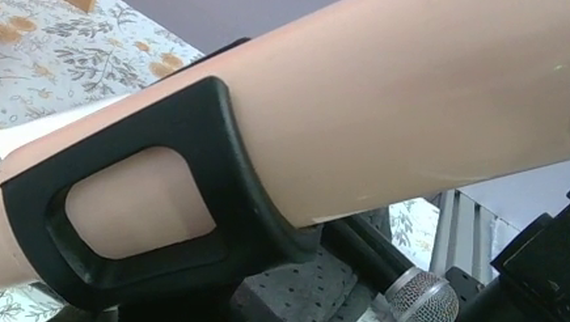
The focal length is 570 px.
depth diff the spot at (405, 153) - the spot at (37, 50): -17 inches.
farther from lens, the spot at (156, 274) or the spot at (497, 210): The spot at (497, 210).
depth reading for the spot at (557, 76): 3 inches.
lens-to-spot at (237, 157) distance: 3 inches.
